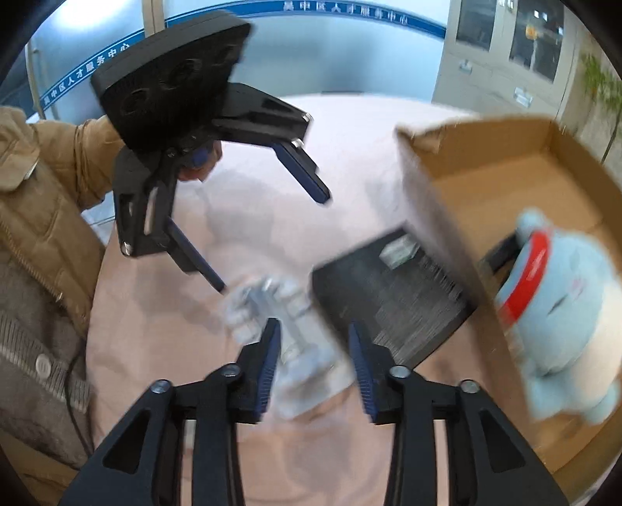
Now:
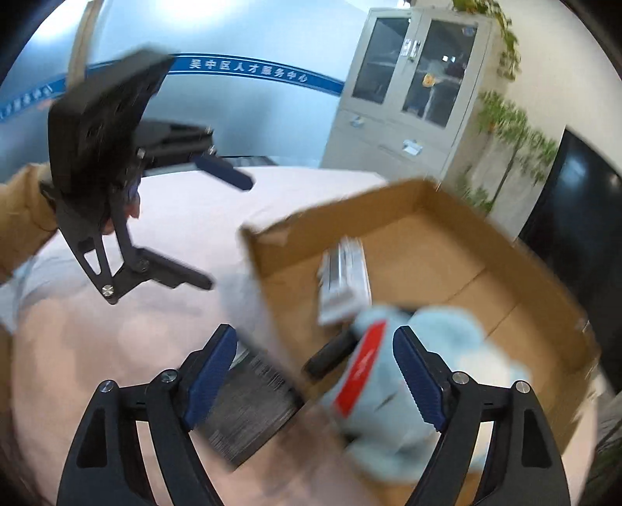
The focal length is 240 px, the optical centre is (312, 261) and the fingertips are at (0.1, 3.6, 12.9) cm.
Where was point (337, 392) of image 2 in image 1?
[508, 293]
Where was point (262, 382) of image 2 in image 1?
[434, 282]
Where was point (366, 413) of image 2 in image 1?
[538, 317]
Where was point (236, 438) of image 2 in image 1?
[405, 342]
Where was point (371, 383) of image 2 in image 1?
[543, 285]
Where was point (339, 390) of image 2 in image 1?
[510, 291]
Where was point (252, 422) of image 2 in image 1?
[423, 325]
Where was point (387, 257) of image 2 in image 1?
[523, 187]
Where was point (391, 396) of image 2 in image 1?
[561, 300]
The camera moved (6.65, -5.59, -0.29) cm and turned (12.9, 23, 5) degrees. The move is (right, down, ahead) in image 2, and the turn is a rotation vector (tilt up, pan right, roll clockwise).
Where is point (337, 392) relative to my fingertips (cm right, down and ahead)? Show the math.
Same point in image 1: (508, 293)
Lens distortion: too large to triangulate
Estimated depth ≈ 18.0 cm
Right of the camera ≈ 2.1 cm
Down from the camera ≈ 10.9 cm
From the fingertips = (right, down, depth) - fingertips = (2.1, 10.9, 18.0) - (0.1, 3.6, 12.9) = (2.0, 7.3, 5.1) cm
Would the fingertips close on that exact spot? no
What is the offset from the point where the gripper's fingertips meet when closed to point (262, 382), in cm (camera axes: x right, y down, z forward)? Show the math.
Same point in image 1: (434, 282)
Lens distortion: too large to triangulate
Estimated depth ≈ 18.6 cm
Right of the camera ≈ -4.3 cm
Down from the camera ≈ 10.4 cm
From the fingertips = (right, down, depth) - fingertips = (-4.3, 10.4, 18.6) - (0.1, 3.6, 12.9) = (-4.4, 6.8, 5.7) cm
Would the fingertips close on that exact spot? no
